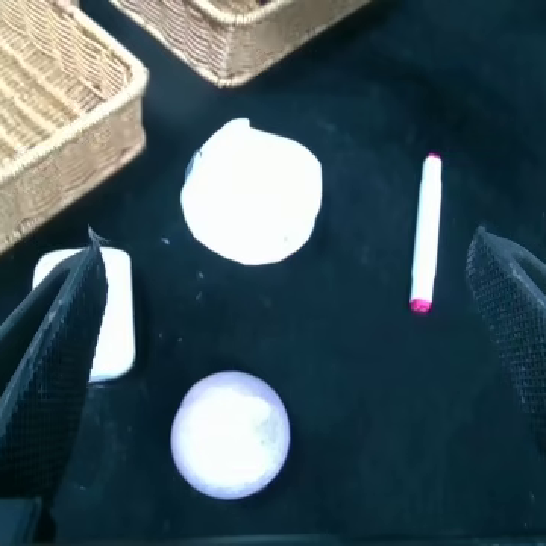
From where the picture was taken, the white soap bar near (254, 187) is about 355 mm away.
The width of the white soap bar near (254, 187) is 100 mm.
